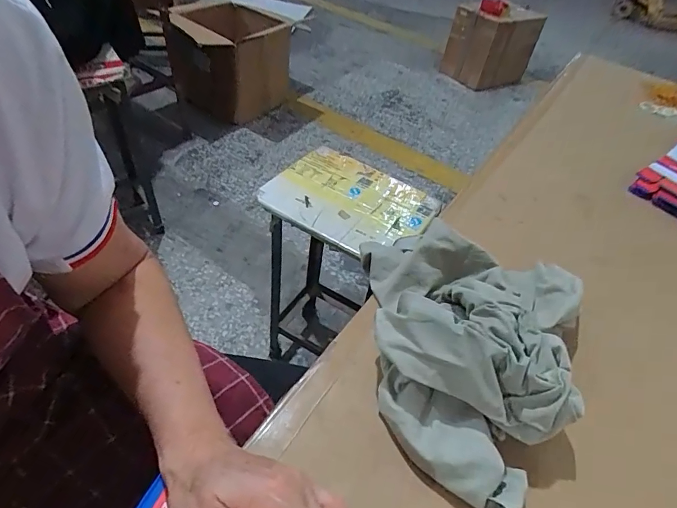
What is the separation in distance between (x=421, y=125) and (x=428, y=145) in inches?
4.37

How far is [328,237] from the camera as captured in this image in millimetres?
708

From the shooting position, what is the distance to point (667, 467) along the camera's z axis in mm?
451

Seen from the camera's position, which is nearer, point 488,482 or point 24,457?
point 488,482

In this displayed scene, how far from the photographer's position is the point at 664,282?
0.496m

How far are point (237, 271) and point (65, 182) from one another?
1107mm

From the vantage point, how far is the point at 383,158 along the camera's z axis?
1.850 meters

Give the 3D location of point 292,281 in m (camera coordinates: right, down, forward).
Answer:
(-0.145, 0.086, 1.321)

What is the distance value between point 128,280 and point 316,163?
0.527m

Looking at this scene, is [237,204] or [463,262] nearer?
[463,262]

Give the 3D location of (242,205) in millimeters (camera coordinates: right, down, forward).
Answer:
(-344, -171, 1487)

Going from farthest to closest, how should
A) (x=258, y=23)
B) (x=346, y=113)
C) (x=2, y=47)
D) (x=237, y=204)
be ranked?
1. (x=346, y=113)
2. (x=258, y=23)
3. (x=237, y=204)
4. (x=2, y=47)

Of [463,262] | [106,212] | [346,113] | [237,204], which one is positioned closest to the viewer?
[106,212]

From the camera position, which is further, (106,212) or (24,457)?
(24,457)

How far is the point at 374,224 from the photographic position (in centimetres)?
73.1

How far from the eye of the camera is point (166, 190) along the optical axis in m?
1.515

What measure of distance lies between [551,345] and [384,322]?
5.22 inches

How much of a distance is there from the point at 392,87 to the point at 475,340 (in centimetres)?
203.3

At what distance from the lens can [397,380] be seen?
34.8cm

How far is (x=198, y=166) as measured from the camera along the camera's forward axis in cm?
158.0

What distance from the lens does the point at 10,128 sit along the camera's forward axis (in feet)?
0.636

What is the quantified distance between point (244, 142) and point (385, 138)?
25.21 inches

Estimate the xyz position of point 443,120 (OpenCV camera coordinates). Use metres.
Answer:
(0.560, -0.713, 2.228)
